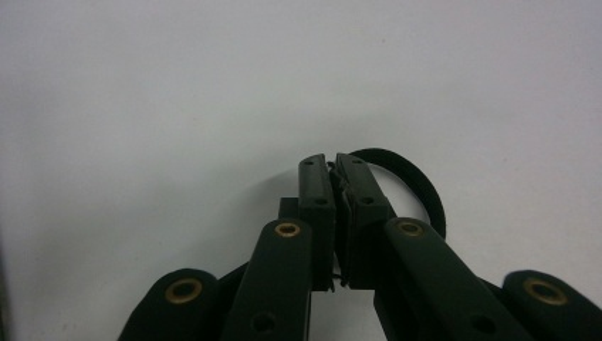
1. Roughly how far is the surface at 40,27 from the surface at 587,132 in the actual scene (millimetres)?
approximately 282 mm
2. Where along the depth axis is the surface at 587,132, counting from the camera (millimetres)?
approximately 152 mm
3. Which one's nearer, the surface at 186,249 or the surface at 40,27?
the surface at 186,249
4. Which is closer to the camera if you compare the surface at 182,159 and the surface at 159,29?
the surface at 182,159
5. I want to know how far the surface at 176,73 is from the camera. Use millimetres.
approximately 150 mm
